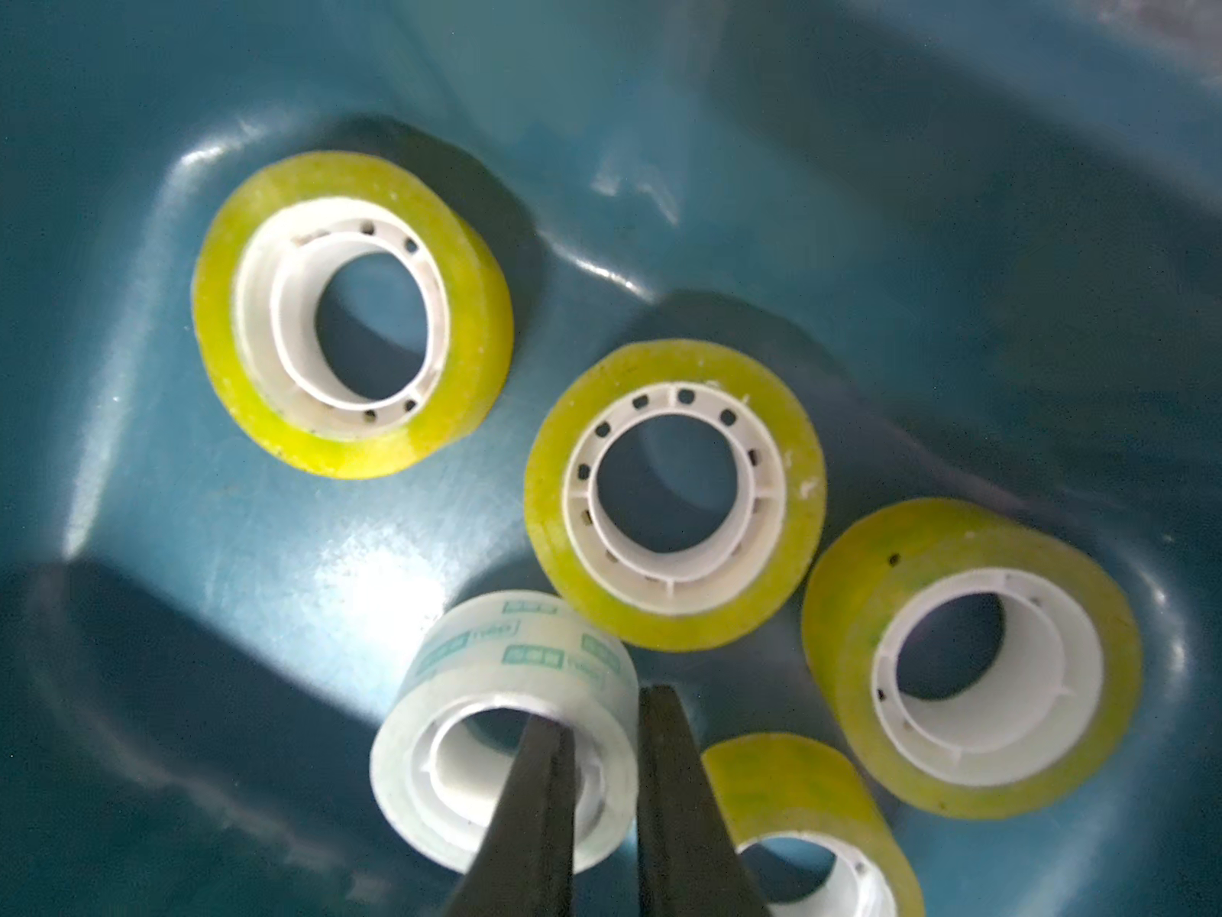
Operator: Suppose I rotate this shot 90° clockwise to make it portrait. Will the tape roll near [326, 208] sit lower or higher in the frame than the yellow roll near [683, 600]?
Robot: Higher.
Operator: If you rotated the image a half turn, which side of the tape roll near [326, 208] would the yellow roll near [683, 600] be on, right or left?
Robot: Left.
